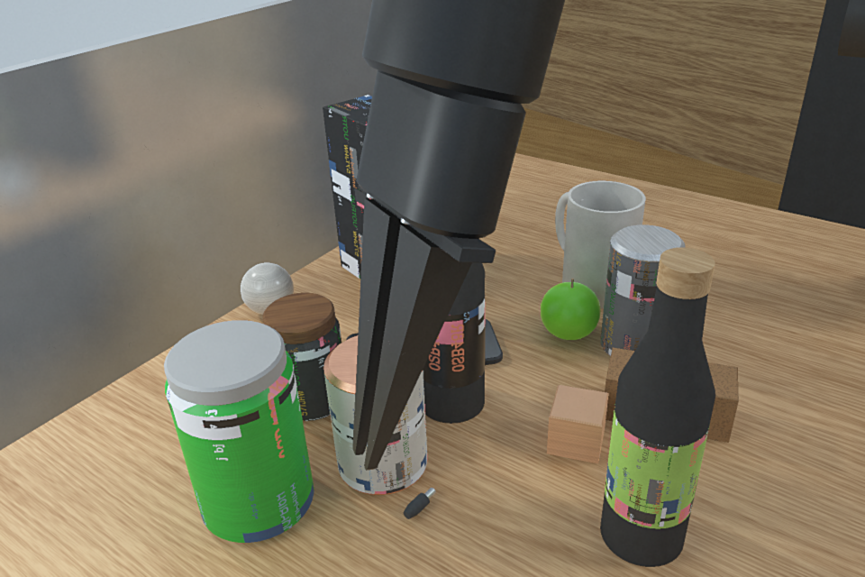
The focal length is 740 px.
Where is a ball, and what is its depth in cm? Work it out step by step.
Position in the image: (265, 286)
Edge pixels: (244, 299), (285, 271)
Apparent size = √((285 - 244)² + (299 - 271)²) = 50 px
Physical size ≈ 5.3 cm
Distance from the camera = focal length × physical size / apparent size = 740 × 5.3 / 50 = 78.4 cm
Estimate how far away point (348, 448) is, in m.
0.561
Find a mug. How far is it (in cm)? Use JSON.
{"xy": [595, 228], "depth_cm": 75.0}
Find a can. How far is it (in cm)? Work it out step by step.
Position in the image: (632, 283)
Edge pixels: (601, 345), (655, 226)
Apparent size = √((655 - 601)² + (345 - 226)²) = 131 px
Physical size ≈ 12.7 cm
Distance from the camera = focal length × physical size / apparent size = 740 × 12.7 / 131 = 71.7 cm
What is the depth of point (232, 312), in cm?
81.7
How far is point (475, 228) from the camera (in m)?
0.281
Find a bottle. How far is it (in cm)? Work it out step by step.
Position in the image: (661, 419)
Edge pixels: (615, 400), (711, 413)
Apparent size = √((711 - 615)² + (413 - 400)²) = 97 px
Physical size ≈ 5.7 cm
Distance from the camera = focal length × physical size / apparent size = 740 × 5.7 / 97 = 43.5 cm
